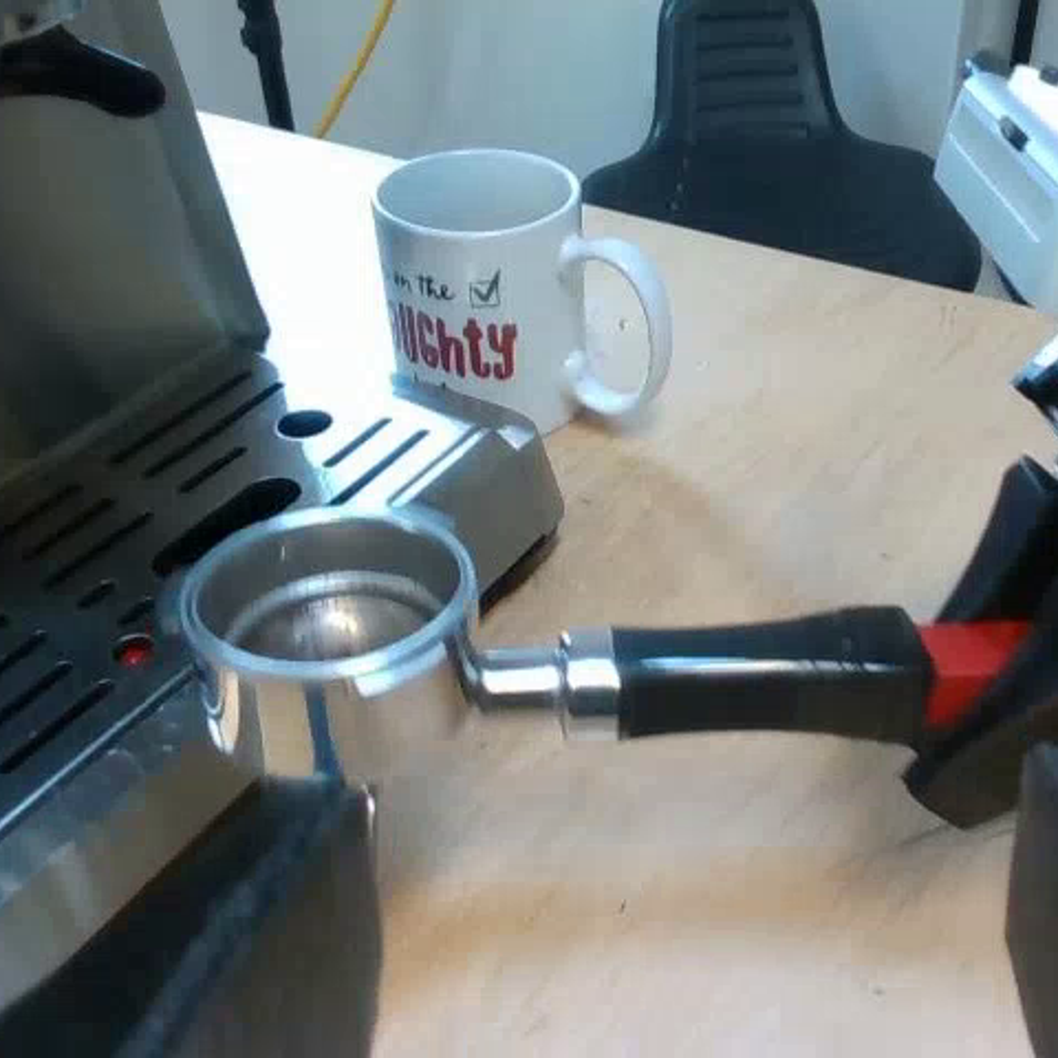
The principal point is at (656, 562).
What are the camera-frame x, y, z coordinates of the white mug, in millimetres? The axes are x forward, y left, z up.
(495, 63, 114)
